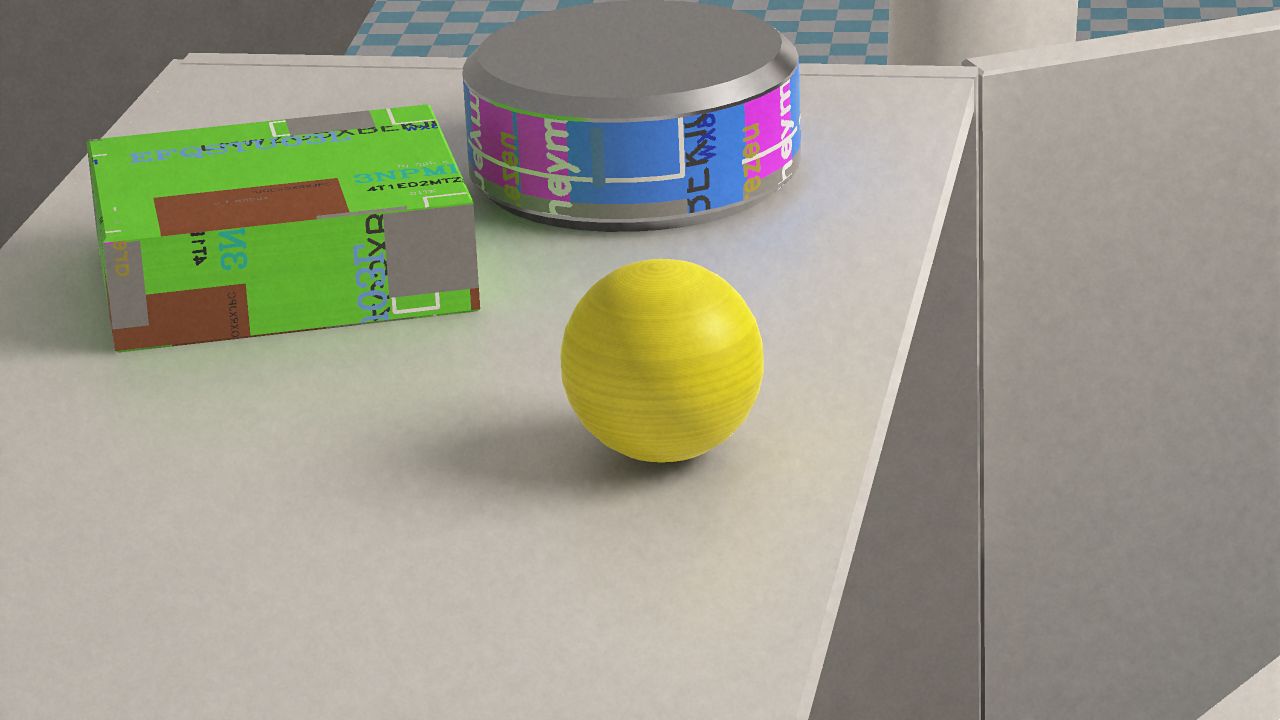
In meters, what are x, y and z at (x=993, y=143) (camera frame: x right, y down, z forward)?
(0.098, -0.060, 0.982)

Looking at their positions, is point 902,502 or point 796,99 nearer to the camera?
point 796,99

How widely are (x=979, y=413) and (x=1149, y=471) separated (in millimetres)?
60

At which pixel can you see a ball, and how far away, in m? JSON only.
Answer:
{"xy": [662, 360], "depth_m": 0.725}

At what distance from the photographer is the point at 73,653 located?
68.3cm

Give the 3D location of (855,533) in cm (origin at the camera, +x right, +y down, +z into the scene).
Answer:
(4.4, 3.6, 73.0)

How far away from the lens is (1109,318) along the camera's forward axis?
101.6 centimetres

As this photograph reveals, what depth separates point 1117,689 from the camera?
106.5 cm

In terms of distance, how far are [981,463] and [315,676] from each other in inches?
15.23

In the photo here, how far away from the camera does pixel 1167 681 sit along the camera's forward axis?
1.071 m

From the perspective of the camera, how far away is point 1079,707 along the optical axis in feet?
3.488

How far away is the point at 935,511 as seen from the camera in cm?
102.3

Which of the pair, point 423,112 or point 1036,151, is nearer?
point 423,112

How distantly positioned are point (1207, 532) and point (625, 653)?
1.373 ft

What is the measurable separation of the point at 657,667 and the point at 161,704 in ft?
0.305

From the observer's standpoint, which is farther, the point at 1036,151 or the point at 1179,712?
the point at 1179,712

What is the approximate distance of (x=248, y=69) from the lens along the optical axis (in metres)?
1.002

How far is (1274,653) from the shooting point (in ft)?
3.544
